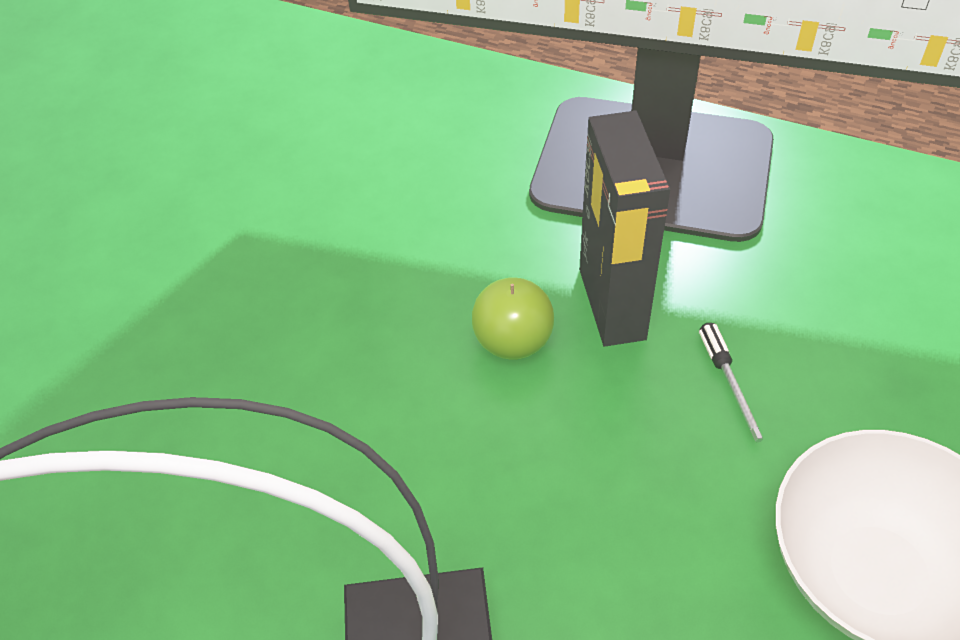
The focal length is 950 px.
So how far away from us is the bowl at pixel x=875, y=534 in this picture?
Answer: 26.4 inches
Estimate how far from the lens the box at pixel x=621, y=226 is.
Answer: 26.9 inches
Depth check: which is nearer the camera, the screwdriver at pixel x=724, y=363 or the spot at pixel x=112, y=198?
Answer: The screwdriver at pixel x=724, y=363
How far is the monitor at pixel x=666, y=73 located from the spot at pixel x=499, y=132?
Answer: 7.7 inches
